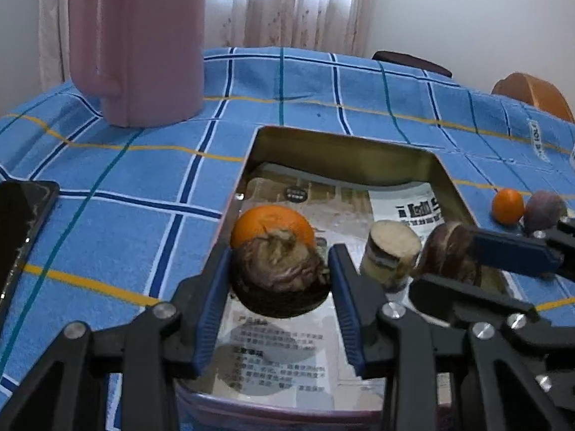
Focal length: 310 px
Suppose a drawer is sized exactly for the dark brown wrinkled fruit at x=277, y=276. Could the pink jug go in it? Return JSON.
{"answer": "no"}
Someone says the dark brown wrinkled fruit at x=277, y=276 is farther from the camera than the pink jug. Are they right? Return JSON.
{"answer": "no"}
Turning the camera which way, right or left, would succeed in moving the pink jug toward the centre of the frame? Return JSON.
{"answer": "left"}
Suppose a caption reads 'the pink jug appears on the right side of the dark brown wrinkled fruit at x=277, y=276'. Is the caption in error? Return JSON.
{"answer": "yes"}
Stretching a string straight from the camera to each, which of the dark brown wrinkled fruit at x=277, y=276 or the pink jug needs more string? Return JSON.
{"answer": "the pink jug"}
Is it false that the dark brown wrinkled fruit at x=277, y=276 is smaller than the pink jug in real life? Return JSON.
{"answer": "no"}
